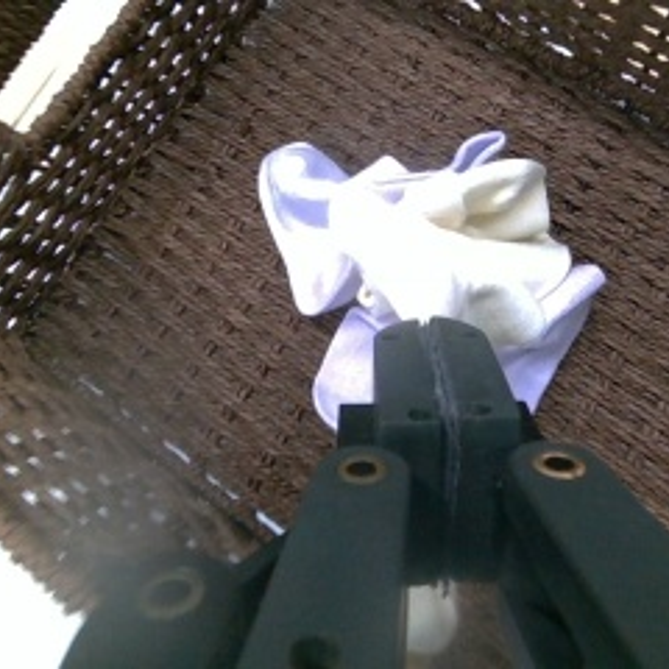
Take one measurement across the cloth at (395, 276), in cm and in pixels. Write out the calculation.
Physical size ≈ 11.8 cm
Edges: (290, 288), (573, 257)
Apparent size = sqrt((573 - 290)^2 + (288 - 257)^2) = 285 px
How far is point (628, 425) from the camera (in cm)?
24.8
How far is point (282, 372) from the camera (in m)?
0.271
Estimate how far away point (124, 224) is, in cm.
29.5
